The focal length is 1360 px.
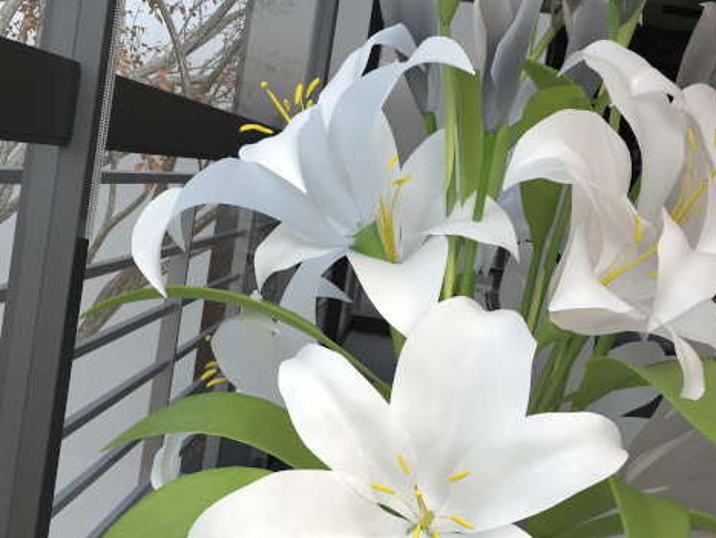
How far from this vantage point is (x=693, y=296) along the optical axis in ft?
2.23

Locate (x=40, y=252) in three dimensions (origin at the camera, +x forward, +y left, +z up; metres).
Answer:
(2.96, 0.69, 0.04)

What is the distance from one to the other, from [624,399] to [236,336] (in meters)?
0.28

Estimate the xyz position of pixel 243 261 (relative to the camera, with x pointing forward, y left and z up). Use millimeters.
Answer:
(4772, 404, 27)

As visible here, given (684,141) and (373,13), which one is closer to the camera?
(684,141)

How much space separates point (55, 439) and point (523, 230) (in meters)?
0.77

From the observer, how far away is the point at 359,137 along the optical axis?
2.43ft

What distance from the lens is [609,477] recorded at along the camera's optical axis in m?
0.72

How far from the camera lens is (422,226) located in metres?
0.81

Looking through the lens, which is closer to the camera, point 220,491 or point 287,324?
point 220,491

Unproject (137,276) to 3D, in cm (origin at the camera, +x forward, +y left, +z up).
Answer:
(759, 123, -4)

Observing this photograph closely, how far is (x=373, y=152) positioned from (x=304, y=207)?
2.2 inches

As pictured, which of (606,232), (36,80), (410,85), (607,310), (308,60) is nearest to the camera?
(607,310)

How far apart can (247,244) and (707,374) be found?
4135 millimetres

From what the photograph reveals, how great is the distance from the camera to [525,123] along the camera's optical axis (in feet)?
2.65

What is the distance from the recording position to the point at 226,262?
453 centimetres

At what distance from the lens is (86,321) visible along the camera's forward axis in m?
7.61

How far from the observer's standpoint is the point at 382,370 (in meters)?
4.17

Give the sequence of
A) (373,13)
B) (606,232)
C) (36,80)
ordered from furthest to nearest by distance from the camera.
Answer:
(373,13) → (36,80) → (606,232)

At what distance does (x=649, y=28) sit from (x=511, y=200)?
3245 millimetres

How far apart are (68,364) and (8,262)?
342mm

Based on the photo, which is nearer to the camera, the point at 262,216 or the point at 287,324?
the point at 287,324

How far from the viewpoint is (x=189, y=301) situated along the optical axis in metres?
3.81
